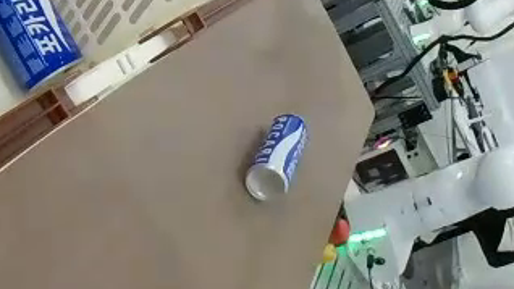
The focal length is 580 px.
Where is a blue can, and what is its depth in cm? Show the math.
Pixel: (272, 173)
Endpoints: (261, 149), (297, 167)
Span in the image = sqrt((297 - 261)^2 + (167 - 149)^2) = 40 px
Physical span: about 4.9 cm
Distance from the camera = focal length * physical span / span in the image = 580 * 4.9 / 40 = 71.0 cm
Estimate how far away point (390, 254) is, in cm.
111.4
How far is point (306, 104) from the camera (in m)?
0.89
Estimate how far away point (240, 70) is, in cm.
73.6
